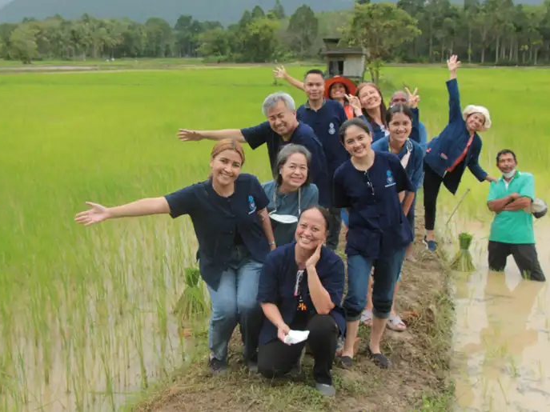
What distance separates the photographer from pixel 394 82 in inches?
901

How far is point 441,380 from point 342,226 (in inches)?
116

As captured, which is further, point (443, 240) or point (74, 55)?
point (74, 55)

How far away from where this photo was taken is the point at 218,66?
42.9 m

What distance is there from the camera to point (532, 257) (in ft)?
16.1

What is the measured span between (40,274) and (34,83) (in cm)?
1771

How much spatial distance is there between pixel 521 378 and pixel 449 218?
294 cm

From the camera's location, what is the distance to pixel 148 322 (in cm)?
411

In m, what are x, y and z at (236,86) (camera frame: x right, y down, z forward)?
(-1.45, -4.50, 21.26)

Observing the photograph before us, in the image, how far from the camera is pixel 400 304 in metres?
4.06

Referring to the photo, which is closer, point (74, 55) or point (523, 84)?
point (523, 84)

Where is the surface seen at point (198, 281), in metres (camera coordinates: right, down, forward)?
(-0.57, 0.56, 4.21)

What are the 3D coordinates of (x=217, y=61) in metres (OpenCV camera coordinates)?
(-5.70, -14.33, 55.76)

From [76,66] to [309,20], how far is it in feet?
102

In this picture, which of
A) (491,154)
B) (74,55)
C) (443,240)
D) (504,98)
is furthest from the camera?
(74,55)

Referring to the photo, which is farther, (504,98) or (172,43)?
(172,43)

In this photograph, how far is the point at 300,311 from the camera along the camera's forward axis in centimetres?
294

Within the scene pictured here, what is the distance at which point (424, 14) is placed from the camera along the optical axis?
50473mm

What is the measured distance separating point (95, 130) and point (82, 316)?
7.43 meters

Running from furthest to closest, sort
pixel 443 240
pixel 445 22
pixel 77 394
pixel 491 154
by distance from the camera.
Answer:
pixel 445 22, pixel 491 154, pixel 443 240, pixel 77 394

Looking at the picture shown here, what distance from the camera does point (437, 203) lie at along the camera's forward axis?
731cm

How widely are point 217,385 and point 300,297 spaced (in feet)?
2.21

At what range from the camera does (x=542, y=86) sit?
69.0 feet
